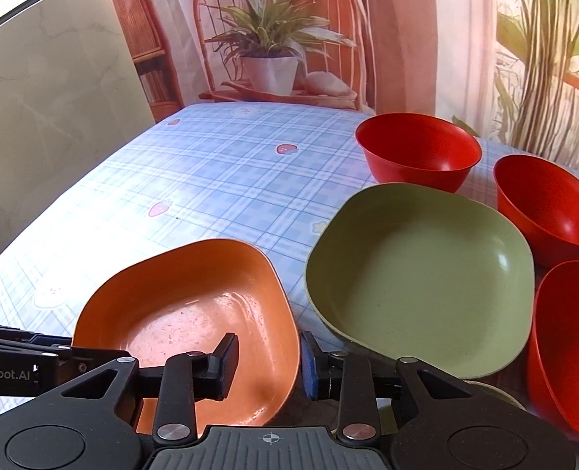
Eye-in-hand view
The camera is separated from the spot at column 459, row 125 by 45.5 cm.
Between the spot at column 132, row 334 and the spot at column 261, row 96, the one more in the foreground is the spot at column 132, row 334.
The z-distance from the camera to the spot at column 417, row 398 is 6.4 cm.
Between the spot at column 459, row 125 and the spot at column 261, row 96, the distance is 41.9 cm.
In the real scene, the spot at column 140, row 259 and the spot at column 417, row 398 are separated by 25.6 cm, point to point.
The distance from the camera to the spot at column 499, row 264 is 19.6 cm.
